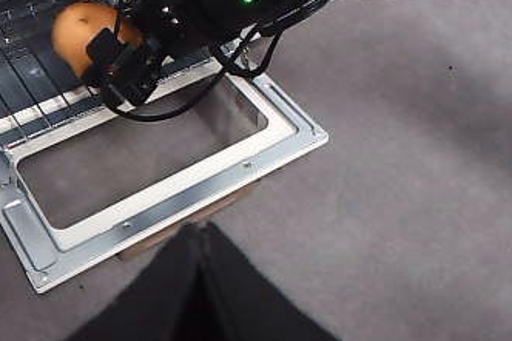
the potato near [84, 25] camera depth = 54.1 cm
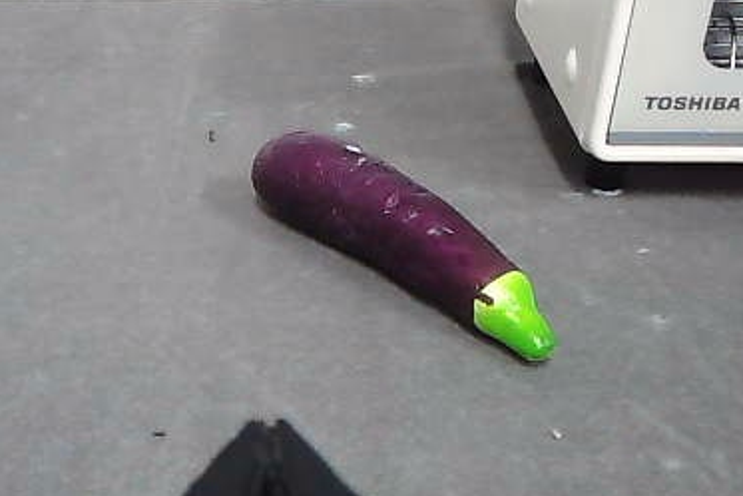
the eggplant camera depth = 35.9 cm
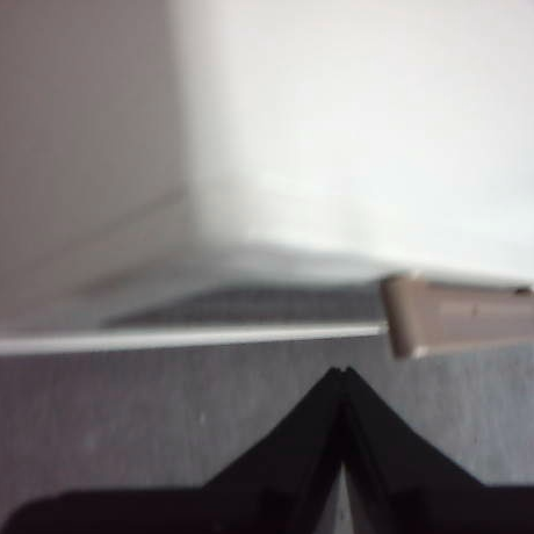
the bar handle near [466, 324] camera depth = 19.3 cm
